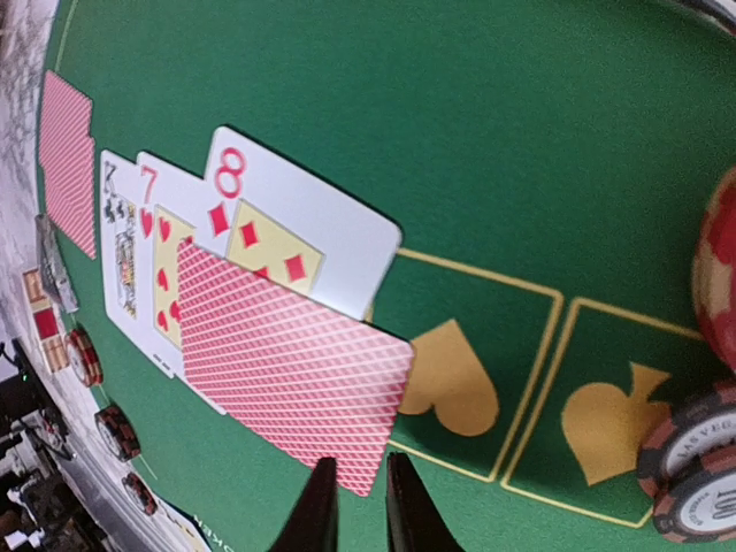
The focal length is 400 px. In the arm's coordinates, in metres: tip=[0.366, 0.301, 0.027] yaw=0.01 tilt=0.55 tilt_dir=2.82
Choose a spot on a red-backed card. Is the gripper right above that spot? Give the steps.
Red-backed card: pixel (307, 376)
Spot straight below the gripper: (386, 445)
Offset right in the image ≈ -0.026 m
Offset up in the image ≈ 0.015 m
Image right, in the arm's axes = (cos(yaw), sin(yaw)) = (cos(0.01), sin(0.01)) = (1.000, 0.010)
Image up, in the arm's axes = (-sin(yaw), cos(yaw)) = (-0.010, 1.000)
Move = offset right · image right + offset up · image up = -0.026 · (1.000, 0.010) + 0.015 · (-0.010, 1.000) = (-0.026, 0.015) m
New position = tip + move = (0.366, 0.301) + (-0.026, 0.015) = (0.340, 0.316) m
Length of the move = √((-0.026)² + 0.015²) = 0.030 m
Lined up (within 0.02 m)? 0.030 ≥ 0.02, so no
